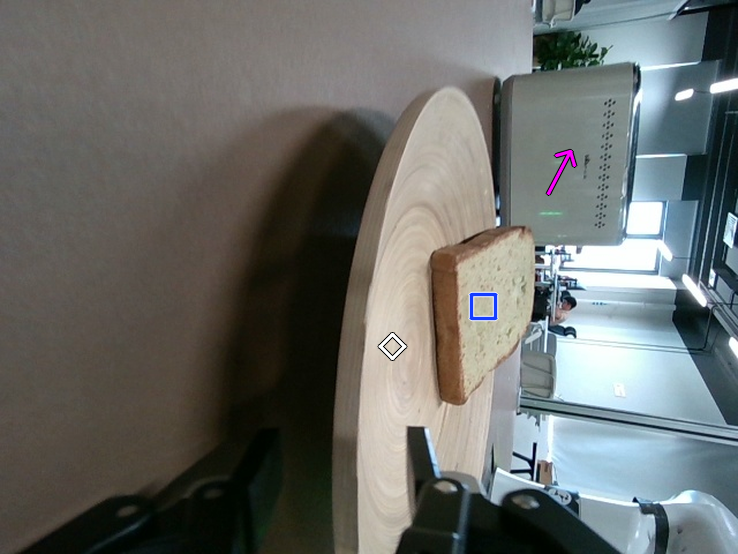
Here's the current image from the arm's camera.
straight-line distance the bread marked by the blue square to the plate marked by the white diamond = 10.5 centimetres
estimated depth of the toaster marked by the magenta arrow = 59.7 centimetres
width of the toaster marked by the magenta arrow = 17.2 centimetres
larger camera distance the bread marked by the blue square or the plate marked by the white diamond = the bread
